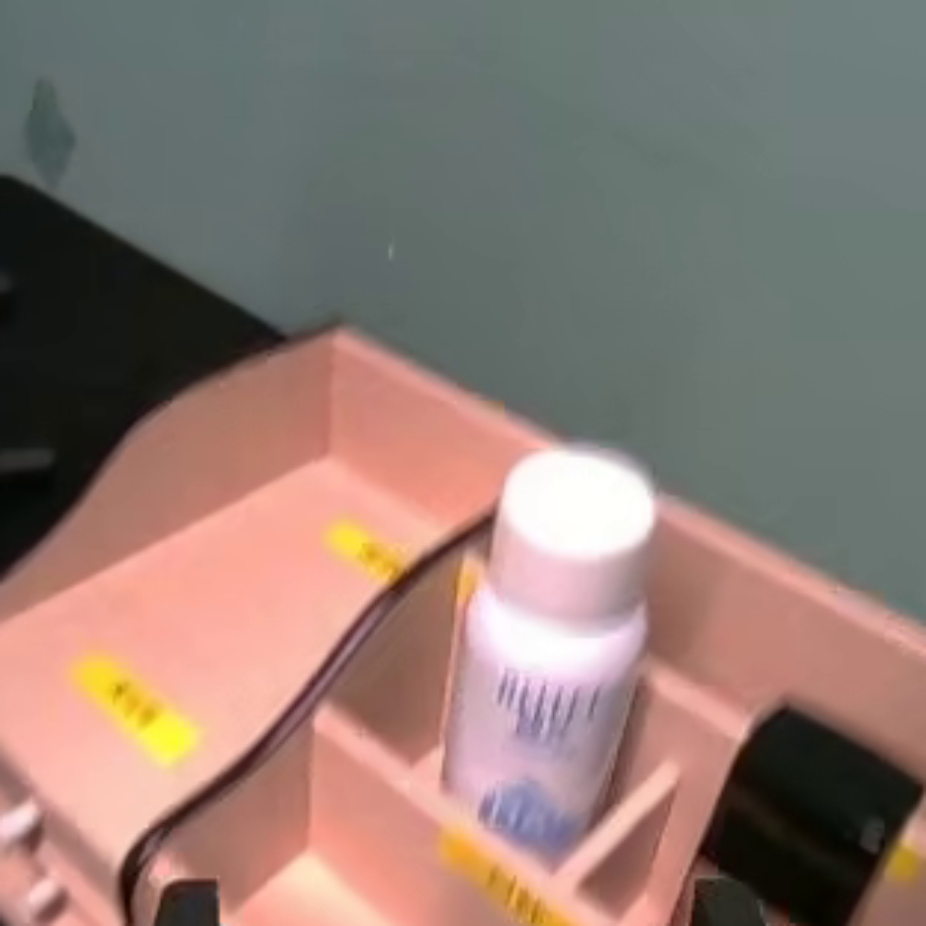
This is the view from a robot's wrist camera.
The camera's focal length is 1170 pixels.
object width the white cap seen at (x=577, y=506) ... 3.2 cm
